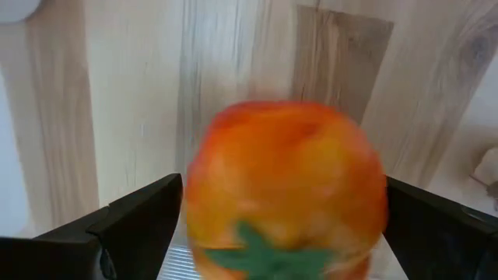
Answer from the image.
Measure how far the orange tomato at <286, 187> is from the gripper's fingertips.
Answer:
Close to 1.4 inches.
